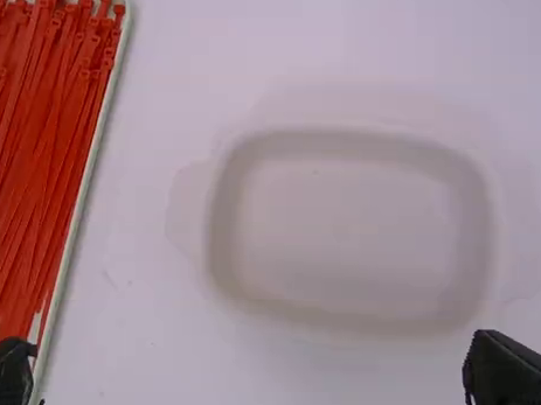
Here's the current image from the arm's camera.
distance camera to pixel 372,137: 32cm
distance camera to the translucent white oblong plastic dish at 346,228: 34cm
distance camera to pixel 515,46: 36cm
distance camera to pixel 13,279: 35cm
